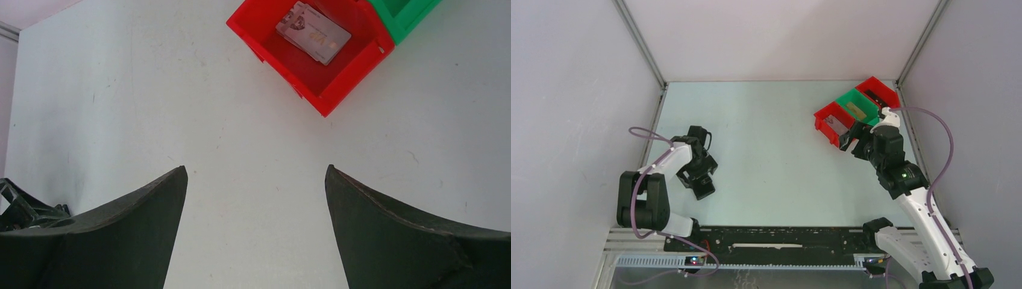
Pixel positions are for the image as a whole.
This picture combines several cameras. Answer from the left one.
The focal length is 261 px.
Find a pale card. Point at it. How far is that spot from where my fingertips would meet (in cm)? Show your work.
Where the fingertips would meet: pixel (254, 174), depth ≈ 14.9 cm
Pale card: pixel (314, 33), depth ≈ 37.4 cm
Ahead = object depth - fingertip depth = 37.4 - 14.9 = 22.5 cm
Right of the fingertips ≈ 8.3 cm
Down from the fingertips ≈ -17.8 cm
Straight-line distance = √(ahead² + right² + down²) = √(22.5² + 8.3² + (-17.8)²) = 29.9 cm
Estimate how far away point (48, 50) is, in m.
0.655
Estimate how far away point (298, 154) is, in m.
0.367
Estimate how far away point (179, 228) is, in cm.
42.3
